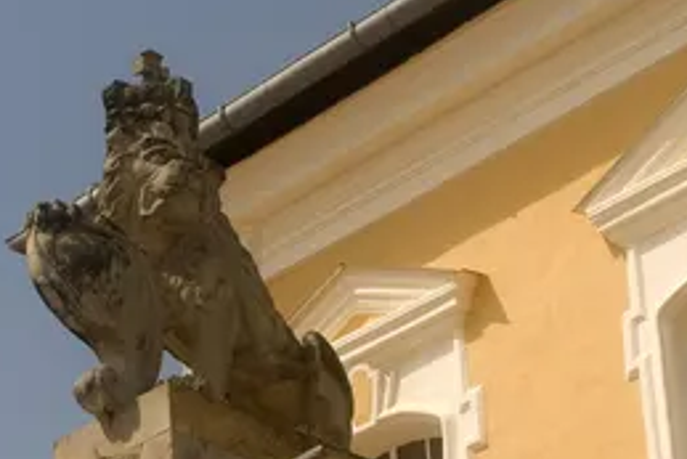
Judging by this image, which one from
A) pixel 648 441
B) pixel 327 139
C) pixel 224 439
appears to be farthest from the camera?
pixel 327 139

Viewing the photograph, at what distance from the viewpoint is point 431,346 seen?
83.3ft

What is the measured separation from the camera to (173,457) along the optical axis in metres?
13.9

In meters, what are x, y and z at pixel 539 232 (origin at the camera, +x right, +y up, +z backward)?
(1.03, -0.01, -24.78)

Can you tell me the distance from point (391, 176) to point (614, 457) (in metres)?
3.81

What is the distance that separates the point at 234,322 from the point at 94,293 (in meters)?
0.48

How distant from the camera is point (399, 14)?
25965mm

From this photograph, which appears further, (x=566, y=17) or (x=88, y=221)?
(x=566, y=17)

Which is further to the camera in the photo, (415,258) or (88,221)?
(415,258)

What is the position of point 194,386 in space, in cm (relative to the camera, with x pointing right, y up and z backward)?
(-45, -48, -1433)

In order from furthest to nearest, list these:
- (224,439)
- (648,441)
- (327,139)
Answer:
(327,139)
(648,441)
(224,439)

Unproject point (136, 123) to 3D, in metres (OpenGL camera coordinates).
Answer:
(-0.68, 0.35, -15.40)

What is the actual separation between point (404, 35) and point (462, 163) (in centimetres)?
82

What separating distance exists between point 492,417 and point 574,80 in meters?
1.92

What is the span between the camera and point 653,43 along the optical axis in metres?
24.5

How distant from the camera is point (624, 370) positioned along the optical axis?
23.3 metres

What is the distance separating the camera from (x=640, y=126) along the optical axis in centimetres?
2424

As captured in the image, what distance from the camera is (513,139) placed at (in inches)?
1001

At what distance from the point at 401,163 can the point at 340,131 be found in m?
0.58

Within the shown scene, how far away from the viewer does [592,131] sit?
24714 millimetres

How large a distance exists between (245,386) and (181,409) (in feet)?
2.16

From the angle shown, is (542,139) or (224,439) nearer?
(224,439)

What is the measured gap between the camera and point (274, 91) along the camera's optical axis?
2699cm
